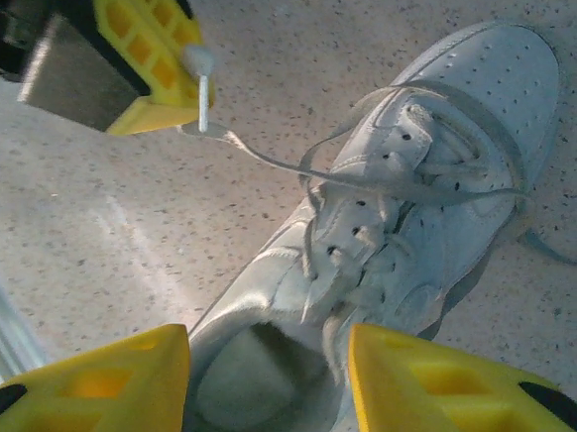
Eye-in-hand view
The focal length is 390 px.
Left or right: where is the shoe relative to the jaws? right
